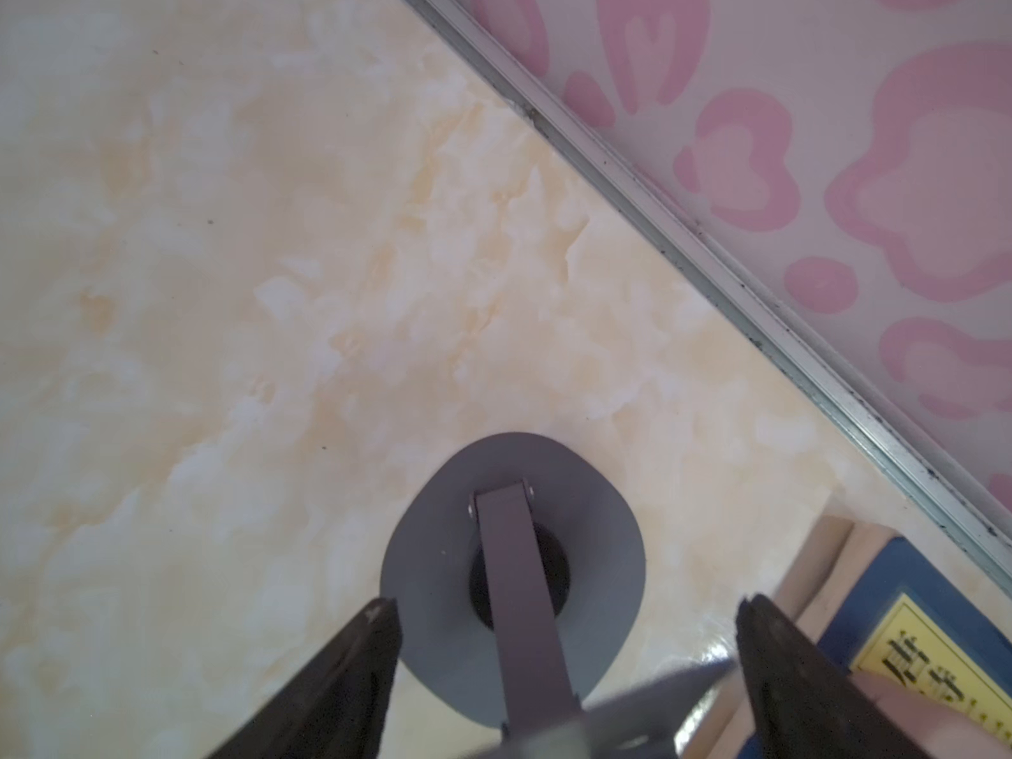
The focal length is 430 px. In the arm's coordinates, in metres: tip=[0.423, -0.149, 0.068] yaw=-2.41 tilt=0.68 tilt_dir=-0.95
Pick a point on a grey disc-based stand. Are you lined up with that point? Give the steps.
Grey disc-based stand: at (433, 524)
Spot straight below the gripper: (547, 571)
Gap right in the image ≈ -0.038 m
Gap up in the image ≈ 0.015 m
Image right, in the arm's axes = (cos(yaw), sin(yaw)) = (cos(-2.41), sin(-2.41)) = (-0.744, -0.668)
Image up, in the arm's axes = (-sin(yaw), cos(yaw)) = (0.668, -0.744)
Move = gap right × image right + gap up × image up = -0.038 × (-0.744, -0.668) + 0.015 × (0.668, -0.744) = (0.038, 0.014) m
Goal = tip + move = (0.423, -0.149) + (0.038, 0.014) = (0.461, -0.135) m
Length of the move = √(0.038² + 0.014²) = 0.040 m
Lined up (within 0.02 m)? 0.040 ≥ 0.02, so no
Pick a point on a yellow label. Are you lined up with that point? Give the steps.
Yellow label: at (914, 641)
Spot straight below the gripper: (547, 571)
Gap right in the image ≈ 0.120 m
Gap up in the image ≈ -0.020 m
Image right, in the arm's axes = (cos(yaw), sin(yaw)) = (cos(-2.41), sin(-2.41)) = (-0.744, -0.668)
Image up, in the arm's axes = (-sin(yaw), cos(yaw)) = (0.668, -0.744)
Move = gap right × image right + gap up × image up = 0.120 × (-0.744, -0.668) + (-0.020) × (0.668, -0.744) = (-0.103, -0.065) m
Goal = tip + move = (0.423, -0.149) + (-0.103, -0.065) = (0.320, -0.214) m
Length of the move = √((-0.103)² + (-0.065)²) = 0.122 m
Lined up (within 0.02 m)? 0.122 ≥ 0.02, so no
